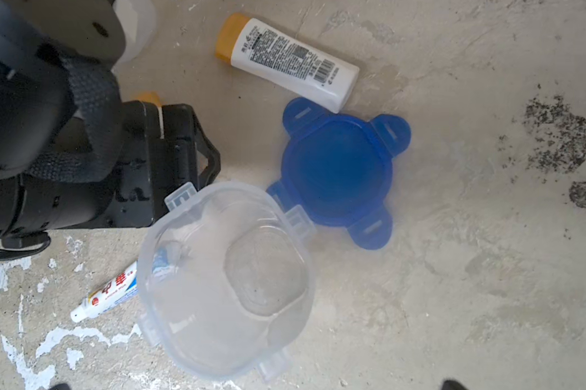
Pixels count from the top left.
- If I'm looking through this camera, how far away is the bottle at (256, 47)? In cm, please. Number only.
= 30.7
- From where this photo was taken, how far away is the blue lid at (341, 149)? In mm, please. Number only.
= 300
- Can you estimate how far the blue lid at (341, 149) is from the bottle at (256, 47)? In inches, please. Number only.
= 4.1
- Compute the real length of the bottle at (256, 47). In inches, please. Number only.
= 4.7
